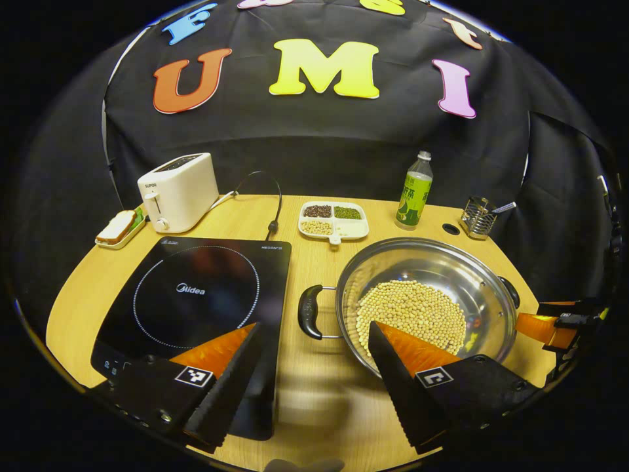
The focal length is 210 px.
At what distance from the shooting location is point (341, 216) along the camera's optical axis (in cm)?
47.6

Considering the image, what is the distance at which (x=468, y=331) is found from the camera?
213 mm

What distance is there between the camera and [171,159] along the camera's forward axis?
1.827 feet

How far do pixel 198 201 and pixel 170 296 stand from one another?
308mm

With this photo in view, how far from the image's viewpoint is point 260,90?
0.460 meters

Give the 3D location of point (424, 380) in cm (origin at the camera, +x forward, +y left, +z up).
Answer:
(5.9, -4.6, -7.0)

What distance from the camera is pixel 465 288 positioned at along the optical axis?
0.876ft

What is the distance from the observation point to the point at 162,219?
0.378 meters

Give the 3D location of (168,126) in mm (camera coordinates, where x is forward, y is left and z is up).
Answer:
(481, 498, 419)

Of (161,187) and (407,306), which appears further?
(161,187)

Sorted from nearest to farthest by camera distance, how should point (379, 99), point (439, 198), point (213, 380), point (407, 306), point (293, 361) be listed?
point (213, 380) → point (293, 361) → point (407, 306) → point (379, 99) → point (439, 198)

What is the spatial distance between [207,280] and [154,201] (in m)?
0.268

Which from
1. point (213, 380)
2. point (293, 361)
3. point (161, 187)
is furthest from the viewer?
point (161, 187)

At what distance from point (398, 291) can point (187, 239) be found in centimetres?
37.0

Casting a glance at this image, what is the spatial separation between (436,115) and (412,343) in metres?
0.740

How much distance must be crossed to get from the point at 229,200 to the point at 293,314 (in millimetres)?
440

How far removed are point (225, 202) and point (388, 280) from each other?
490 mm

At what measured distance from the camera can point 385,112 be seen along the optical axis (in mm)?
509

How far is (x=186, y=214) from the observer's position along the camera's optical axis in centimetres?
40.5

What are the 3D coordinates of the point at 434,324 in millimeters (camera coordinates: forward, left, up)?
(233, -166, -140)

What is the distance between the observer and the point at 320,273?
34.7 centimetres

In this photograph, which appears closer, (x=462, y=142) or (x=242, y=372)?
(x=242, y=372)
